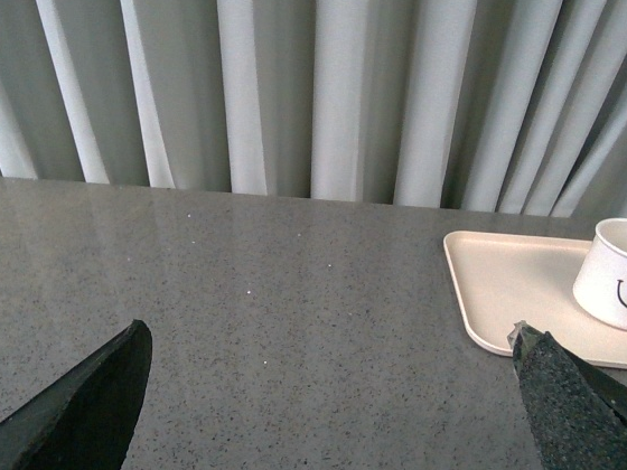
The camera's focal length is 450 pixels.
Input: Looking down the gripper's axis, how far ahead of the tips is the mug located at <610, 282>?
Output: approximately 0.267 m
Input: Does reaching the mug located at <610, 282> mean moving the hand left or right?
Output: right
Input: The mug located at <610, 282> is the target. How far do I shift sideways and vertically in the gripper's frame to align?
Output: right 0.298 m; down 0.172 m
